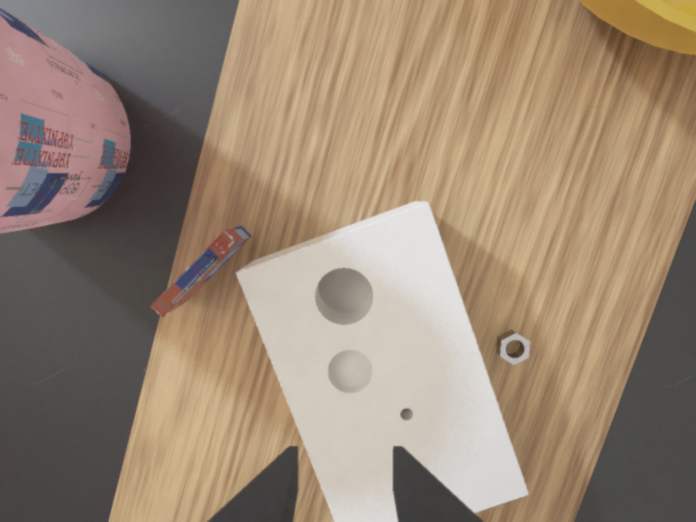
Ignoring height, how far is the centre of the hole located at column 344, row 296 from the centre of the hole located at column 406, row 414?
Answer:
Approximately 66 mm.
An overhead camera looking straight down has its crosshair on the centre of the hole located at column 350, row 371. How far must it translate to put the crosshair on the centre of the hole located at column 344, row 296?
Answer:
Approximately 37 mm.
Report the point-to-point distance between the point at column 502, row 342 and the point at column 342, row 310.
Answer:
Approximately 93 mm.
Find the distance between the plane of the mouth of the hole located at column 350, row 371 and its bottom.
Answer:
Approximately 8 mm.
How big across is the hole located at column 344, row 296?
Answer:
Approximately 28 mm.
